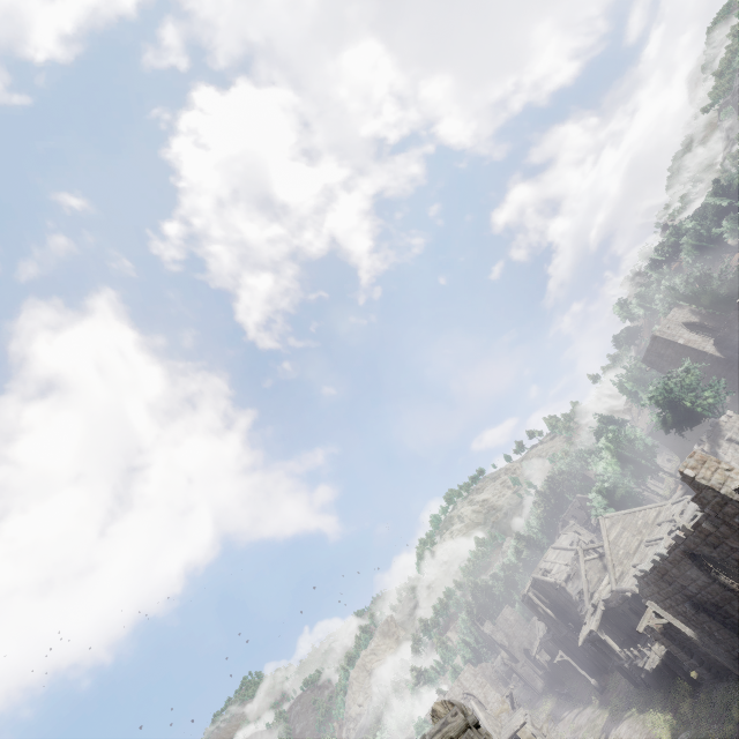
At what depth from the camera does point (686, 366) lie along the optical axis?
31469 millimetres

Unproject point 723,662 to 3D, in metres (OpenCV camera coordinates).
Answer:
(14.55, 12.03, 15.19)

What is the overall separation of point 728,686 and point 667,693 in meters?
8.90

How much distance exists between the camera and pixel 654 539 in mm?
27250

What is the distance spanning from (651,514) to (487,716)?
23445mm

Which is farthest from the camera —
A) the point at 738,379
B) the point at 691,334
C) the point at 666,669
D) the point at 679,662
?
the point at 691,334

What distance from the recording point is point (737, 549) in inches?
547

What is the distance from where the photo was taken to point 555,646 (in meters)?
51.0

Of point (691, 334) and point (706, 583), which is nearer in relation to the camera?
point (706, 583)

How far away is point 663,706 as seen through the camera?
950 inches

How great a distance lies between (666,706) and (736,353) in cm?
2907

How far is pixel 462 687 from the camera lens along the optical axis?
4647 centimetres

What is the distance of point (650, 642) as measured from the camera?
2570 cm

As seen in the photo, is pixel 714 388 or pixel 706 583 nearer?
pixel 706 583

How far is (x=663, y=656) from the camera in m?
22.4

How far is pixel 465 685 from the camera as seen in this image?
1834 inches

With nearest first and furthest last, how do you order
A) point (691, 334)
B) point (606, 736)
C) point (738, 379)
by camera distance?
1. point (606, 736)
2. point (738, 379)
3. point (691, 334)

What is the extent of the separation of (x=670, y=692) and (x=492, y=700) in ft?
101

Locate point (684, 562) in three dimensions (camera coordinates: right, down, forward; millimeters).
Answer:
(13984, 8596, 16422)

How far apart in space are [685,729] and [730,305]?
3614 centimetres

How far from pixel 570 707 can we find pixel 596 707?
33.4 ft

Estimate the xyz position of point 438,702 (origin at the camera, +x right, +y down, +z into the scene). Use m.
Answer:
(1.33, 6.43, 7.14)

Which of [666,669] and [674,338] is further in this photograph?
[674,338]
